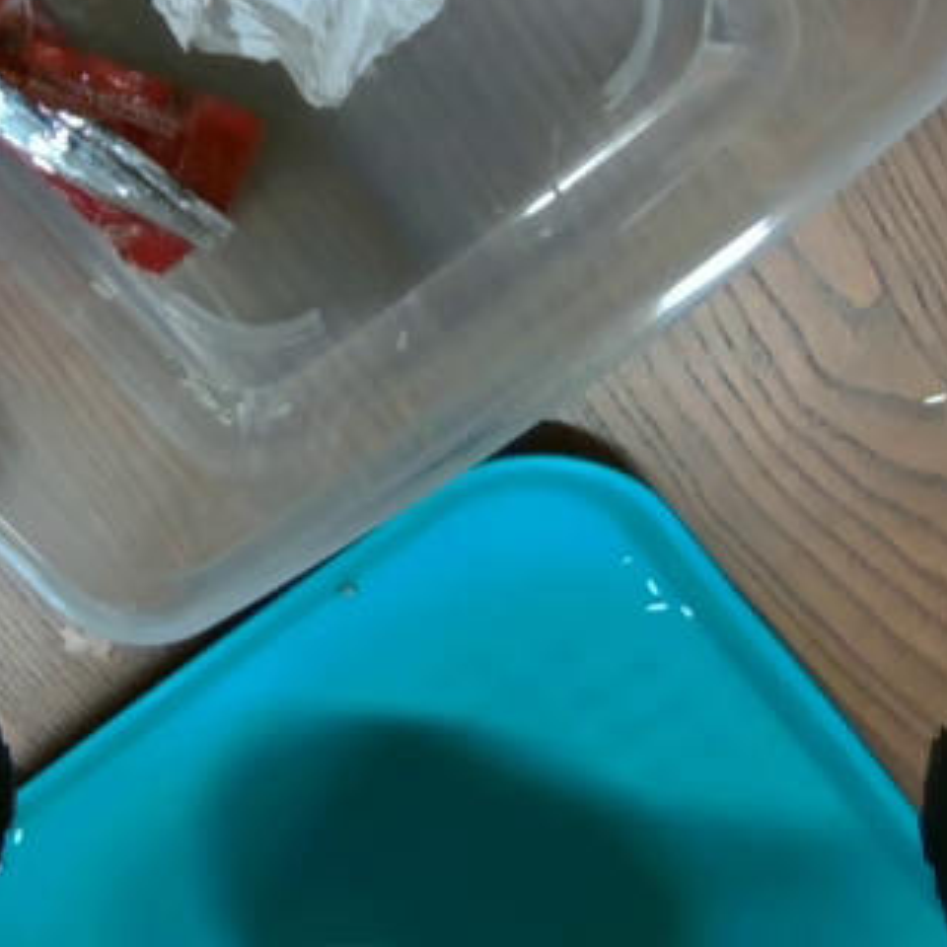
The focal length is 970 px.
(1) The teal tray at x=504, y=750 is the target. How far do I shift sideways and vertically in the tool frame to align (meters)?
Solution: 0.010 meters right, then 0.151 meters down
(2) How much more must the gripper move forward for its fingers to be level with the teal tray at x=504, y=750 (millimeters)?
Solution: 151 millimeters
